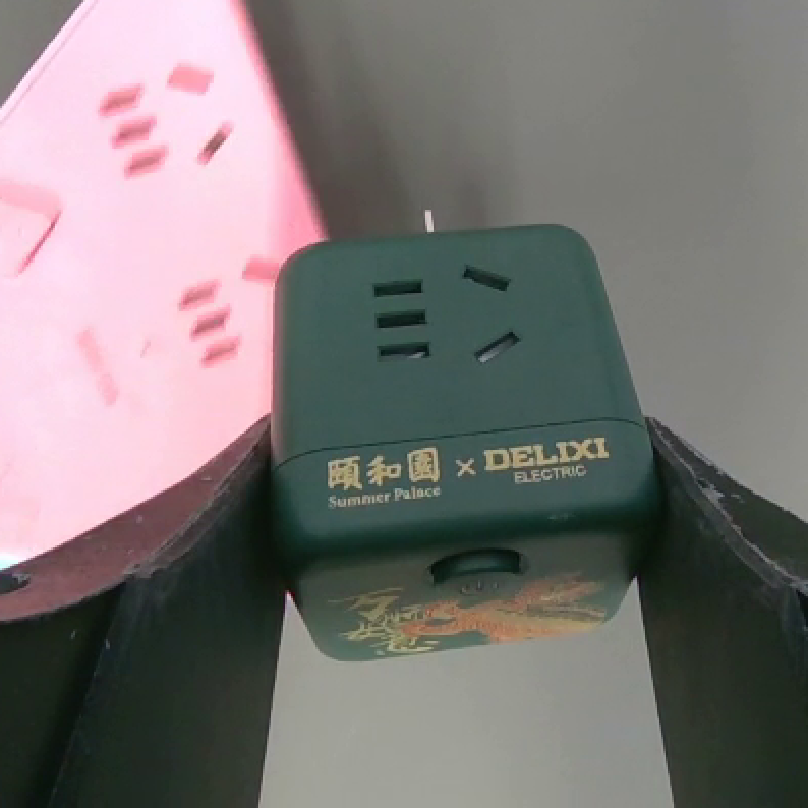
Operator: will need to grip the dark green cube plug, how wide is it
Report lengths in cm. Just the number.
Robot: 5
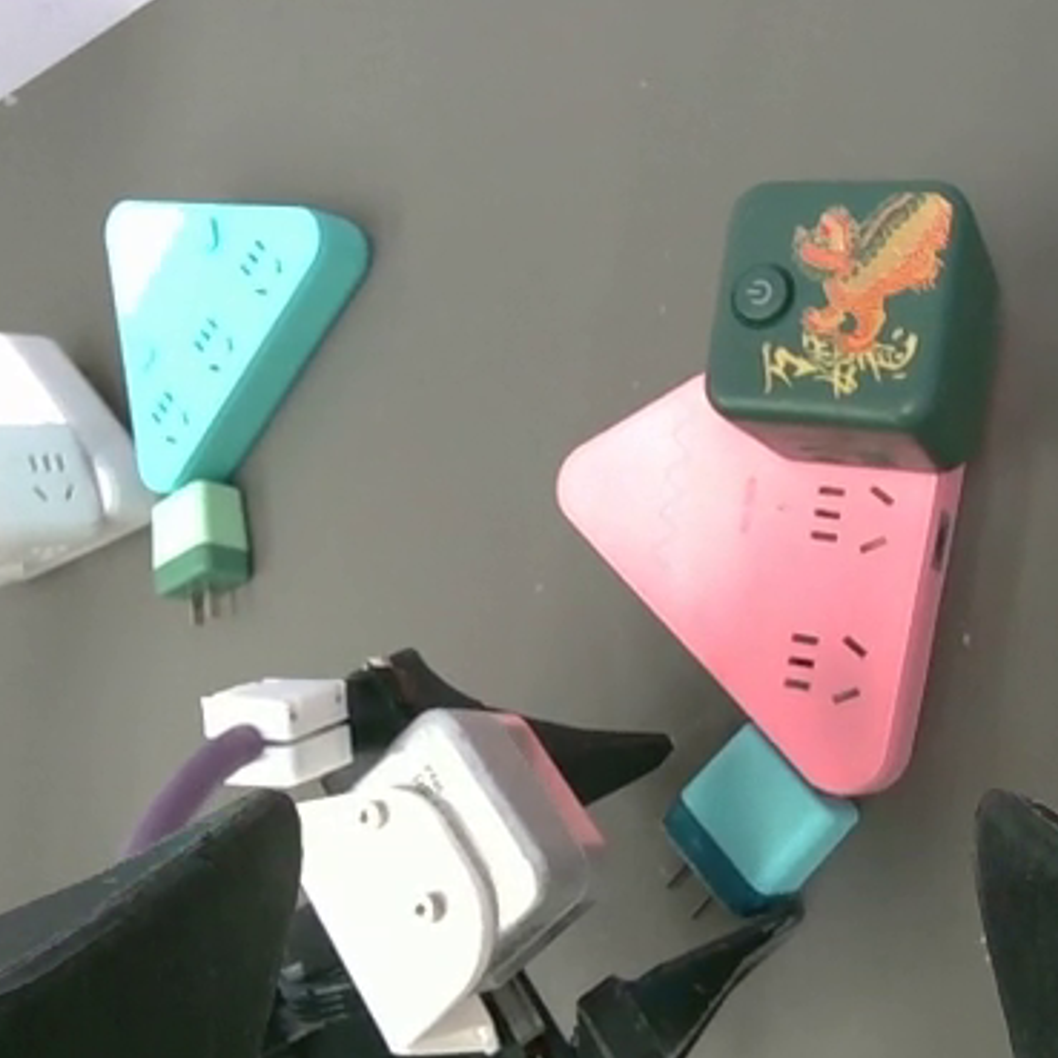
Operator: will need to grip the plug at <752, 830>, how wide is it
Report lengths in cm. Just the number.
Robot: 4
